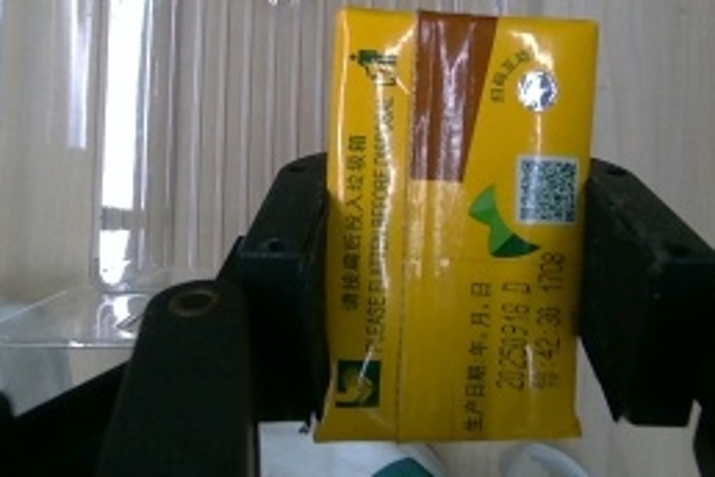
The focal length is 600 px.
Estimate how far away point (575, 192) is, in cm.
8.3
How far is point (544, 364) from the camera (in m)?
0.08
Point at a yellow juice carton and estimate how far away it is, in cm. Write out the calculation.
Pixel: (461, 112)
Endpoints: (445, 440), (466, 16)
Size in pixels = sqrt((466 - 445)^2 + (440 - 16)^2) = 425 px
Actual size: about 5.7 cm
Distance from the camera = focal length * actual size / size in pixels = 600 * 5.7 / 425 = 8.0 cm
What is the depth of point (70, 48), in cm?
25.3
